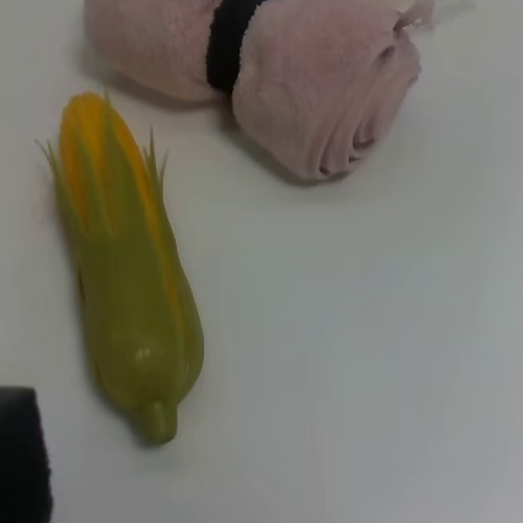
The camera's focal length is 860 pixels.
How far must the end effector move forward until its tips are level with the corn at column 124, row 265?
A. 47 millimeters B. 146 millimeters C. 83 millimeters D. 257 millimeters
D
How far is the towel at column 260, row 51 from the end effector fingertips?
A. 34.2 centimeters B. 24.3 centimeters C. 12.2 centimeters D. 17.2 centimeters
A
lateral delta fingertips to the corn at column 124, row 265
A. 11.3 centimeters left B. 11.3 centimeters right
A
